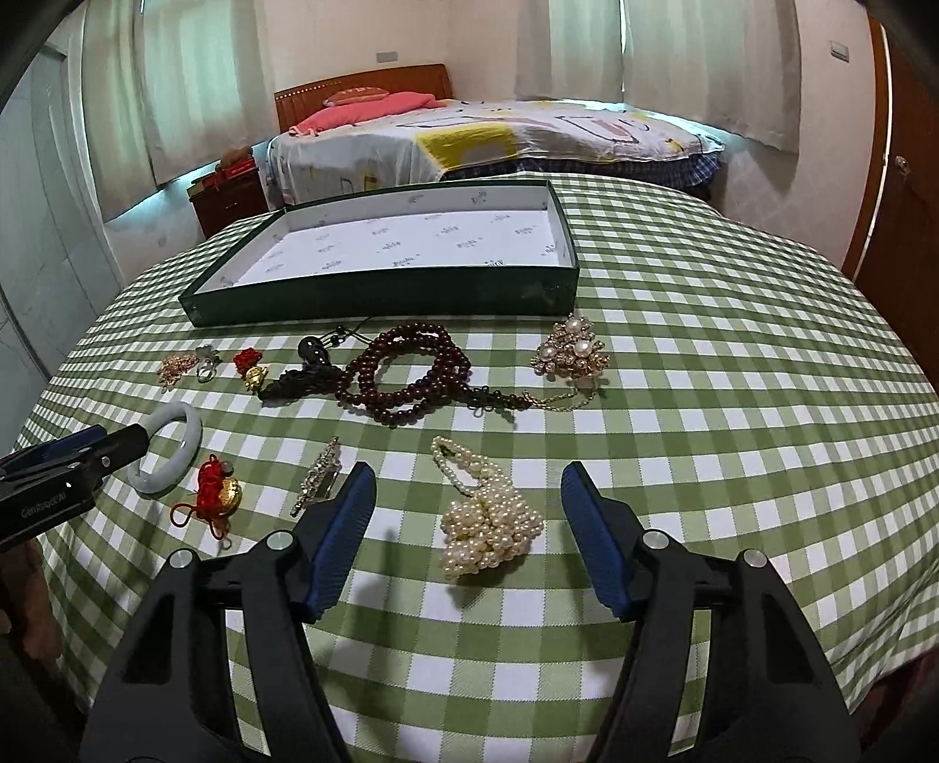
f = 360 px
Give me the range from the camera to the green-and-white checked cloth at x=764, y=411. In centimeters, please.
15.5

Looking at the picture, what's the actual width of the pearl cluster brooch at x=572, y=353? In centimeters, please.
3.6

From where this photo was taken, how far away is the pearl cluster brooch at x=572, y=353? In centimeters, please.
18.0

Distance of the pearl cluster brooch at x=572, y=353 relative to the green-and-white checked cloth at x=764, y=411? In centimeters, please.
12.2

